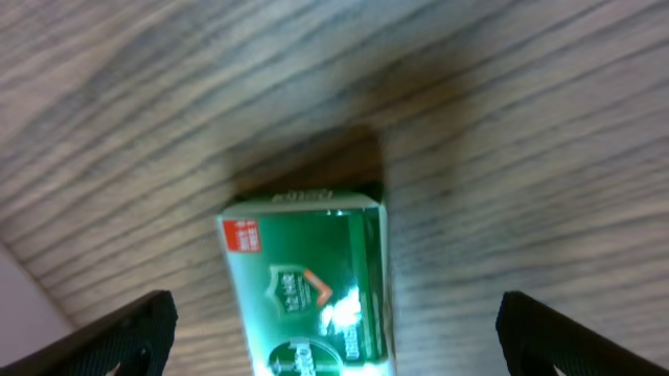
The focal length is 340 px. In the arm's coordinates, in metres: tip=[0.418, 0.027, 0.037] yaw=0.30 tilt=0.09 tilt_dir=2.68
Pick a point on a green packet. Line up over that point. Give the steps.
Green packet: pixel (305, 236)
Spot straight below the gripper: (334, 278)
Gap right in the image ≈ -0.009 m
Gap up in the image ≈ 0.014 m
Image right, in the arm's axes = (cos(yaw), sin(yaw)) = (cos(0.30), sin(0.30)) = (0.955, 0.296)
Image up, in the arm's axes = (-sin(yaw), cos(yaw)) = (-0.296, 0.955)
Move = gap right × image right + gap up × image up = -0.009 × (0.955, 0.296) + 0.014 × (-0.296, 0.955) = (-0.013, 0.011) m
Target = tip + move = (0.418, 0.027) + (-0.013, 0.011) = (0.405, 0.038) m
Length of the move = √((-0.013)² + 0.011²) = 0.017 m
Already lined up (within 0.02 m)? 0.017 < 0.02, so yes
